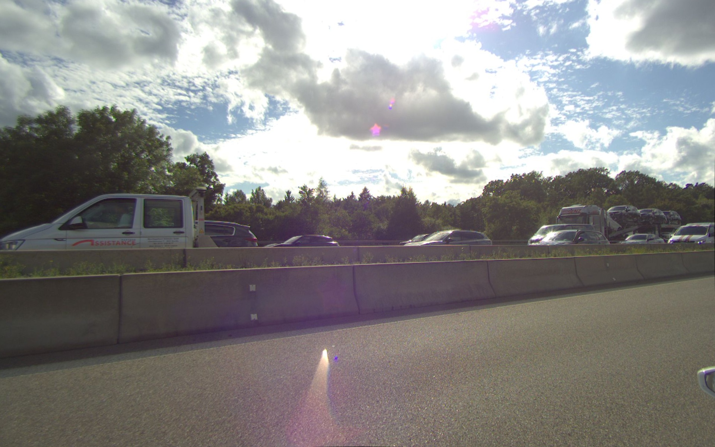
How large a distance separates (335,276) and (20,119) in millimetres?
34370

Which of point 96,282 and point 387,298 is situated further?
point 387,298

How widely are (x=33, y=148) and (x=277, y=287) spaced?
1184 inches

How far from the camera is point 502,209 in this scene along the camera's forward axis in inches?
2134

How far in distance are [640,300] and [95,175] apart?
1277 inches

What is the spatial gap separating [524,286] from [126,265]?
8.19 m

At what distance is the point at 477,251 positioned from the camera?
10085 millimetres

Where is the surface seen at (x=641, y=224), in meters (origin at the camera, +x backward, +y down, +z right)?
(-36.38, -0.20, 27.86)

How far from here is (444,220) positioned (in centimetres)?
5468

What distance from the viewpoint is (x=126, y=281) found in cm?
484

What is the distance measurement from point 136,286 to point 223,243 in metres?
2.96

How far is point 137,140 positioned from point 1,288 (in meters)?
29.8

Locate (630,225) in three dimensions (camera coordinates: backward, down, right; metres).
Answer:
(-32.79, -0.09, 24.18)

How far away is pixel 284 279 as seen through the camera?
5917mm

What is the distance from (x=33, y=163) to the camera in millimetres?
26387

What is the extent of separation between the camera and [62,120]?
102 feet

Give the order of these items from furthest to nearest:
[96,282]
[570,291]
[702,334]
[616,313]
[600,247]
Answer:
[600,247]
[570,291]
[616,313]
[702,334]
[96,282]

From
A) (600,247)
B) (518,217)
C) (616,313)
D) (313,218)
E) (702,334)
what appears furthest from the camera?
(518,217)

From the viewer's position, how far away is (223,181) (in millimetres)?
66341

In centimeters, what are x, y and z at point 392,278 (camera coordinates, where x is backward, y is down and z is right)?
(-700, 95, 61)

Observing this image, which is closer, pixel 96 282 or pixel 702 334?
pixel 96 282

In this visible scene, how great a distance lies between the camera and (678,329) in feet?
18.3

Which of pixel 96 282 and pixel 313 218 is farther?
pixel 313 218
